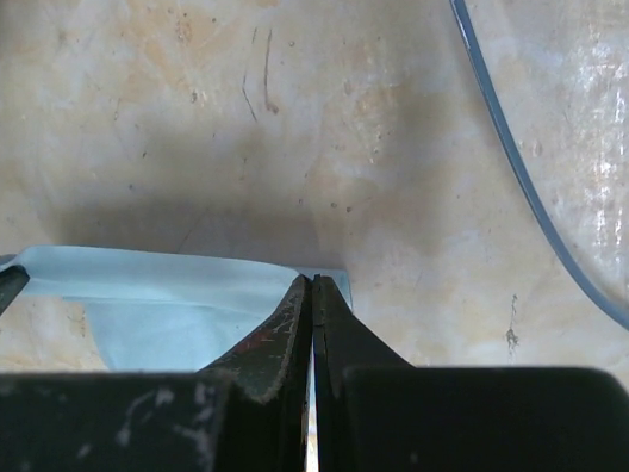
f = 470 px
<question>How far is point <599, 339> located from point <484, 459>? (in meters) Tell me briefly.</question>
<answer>~0.156 metres</answer>
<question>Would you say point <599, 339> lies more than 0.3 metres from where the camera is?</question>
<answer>no</answer>
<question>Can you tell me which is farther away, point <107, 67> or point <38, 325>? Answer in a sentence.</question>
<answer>Point <38, 325> is the farther one.</answer>
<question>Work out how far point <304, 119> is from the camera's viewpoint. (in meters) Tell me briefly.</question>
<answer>Maybe 0.158 metres.</answer>
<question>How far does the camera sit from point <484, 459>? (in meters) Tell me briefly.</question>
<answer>About 0.031 metres.</answer>
